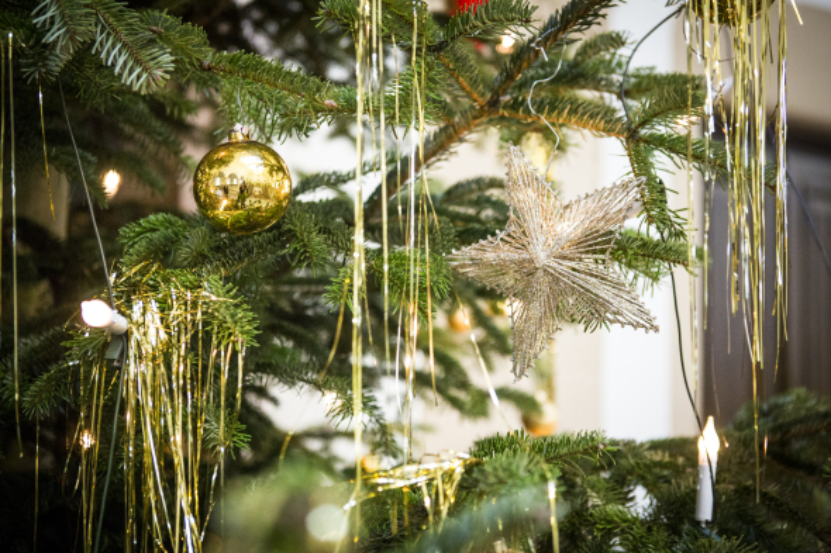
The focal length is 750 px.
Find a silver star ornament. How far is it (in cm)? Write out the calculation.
Pixel: (555, 261)
Edges: (513, 145), (533, 365)
Apparent size = √((533 - 513)² + (365 - 145)²) = 221 px
Physical size ≈ 14.5 cm
Distance from the camera = focal length · physical size / apparent size = 750 · 14.5 / 221 = 49.2 cm
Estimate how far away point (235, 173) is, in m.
0.477
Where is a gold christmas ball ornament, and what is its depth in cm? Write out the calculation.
Pixel: (242, 185)
Edges: (234, 125), (251, 232)
Apparent size = √((251 - 234)² + (232 - 125)²) = 108 px
Physical size ≈ 7.0 cm
Distance from the camera = focal length · physical size / apparent size = 750 · 7.0 / 108 = 48.6 cm
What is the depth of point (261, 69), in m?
0.465
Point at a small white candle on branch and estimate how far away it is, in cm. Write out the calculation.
Pixel: (706, 472)
Edges: (702, 524), (710, 417)
Apparent size = √((710 - 702)² + (524 - 417)²) = 107 px
Physical size ≈ 7.4 cm
Distance from the camera = focal length · physical size / apparent size = 750 · 7.4 / 107 = 51.9 cm
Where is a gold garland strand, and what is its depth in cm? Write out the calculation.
Pixel: (13, 223)
Edges: (9, 33), (21, 455)
Apparent size = √((21 - 9)² + (455 - 33)²) = 422 px
Physical size ≈ 26.0 cm
Distance from the camera = focal length · physical size / apparent size = 750 · 26.0 / 422 = 46.2 cm
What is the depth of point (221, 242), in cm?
52.1
